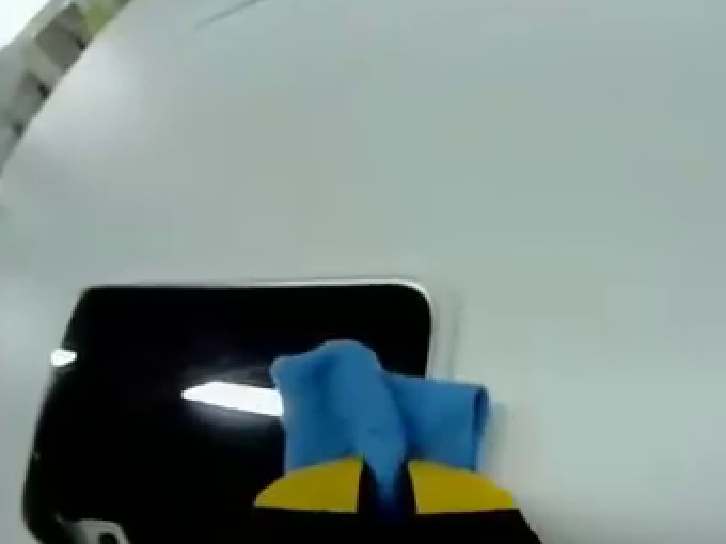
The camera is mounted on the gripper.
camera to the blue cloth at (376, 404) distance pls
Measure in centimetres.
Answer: 11.6 cm
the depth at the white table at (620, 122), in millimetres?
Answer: 161 mm
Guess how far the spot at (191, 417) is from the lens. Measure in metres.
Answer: 0.169 m
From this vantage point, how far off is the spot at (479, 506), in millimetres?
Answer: 83 mm
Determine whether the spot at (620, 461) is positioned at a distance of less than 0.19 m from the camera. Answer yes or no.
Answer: yes
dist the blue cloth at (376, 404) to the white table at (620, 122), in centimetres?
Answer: 15.0 cm
